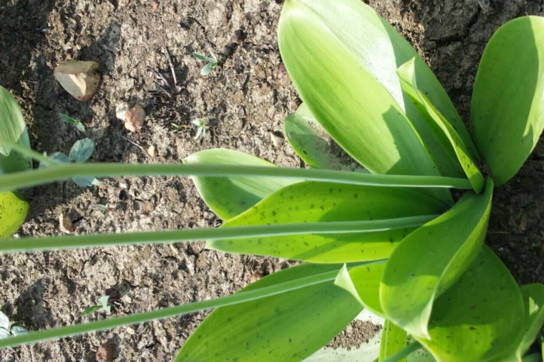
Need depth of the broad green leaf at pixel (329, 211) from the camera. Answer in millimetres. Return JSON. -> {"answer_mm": 498}
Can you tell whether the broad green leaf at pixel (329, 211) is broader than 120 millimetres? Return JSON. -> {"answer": false}
